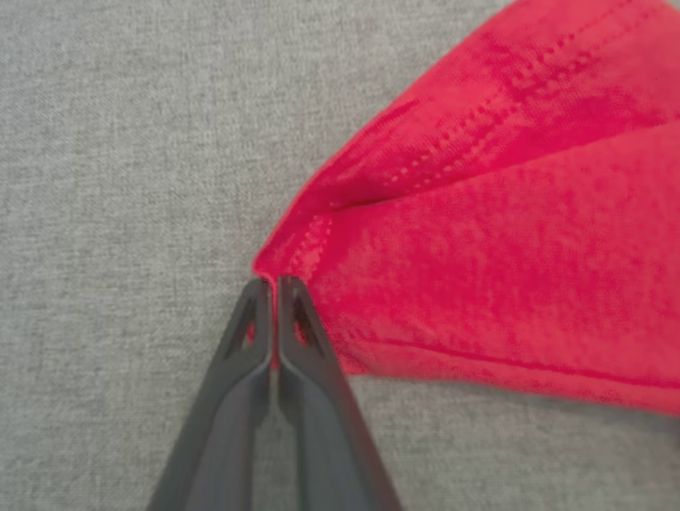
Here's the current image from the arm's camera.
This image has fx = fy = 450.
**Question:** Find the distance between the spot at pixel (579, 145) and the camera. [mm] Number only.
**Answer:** 99

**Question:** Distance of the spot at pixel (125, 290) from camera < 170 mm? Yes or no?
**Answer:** Yes

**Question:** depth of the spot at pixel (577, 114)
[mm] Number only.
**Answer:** 99

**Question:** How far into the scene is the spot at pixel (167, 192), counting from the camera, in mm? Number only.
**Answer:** 104

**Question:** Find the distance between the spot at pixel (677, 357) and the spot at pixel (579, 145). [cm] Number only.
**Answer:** 4.4

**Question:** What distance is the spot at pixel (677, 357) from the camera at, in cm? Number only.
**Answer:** 8.1

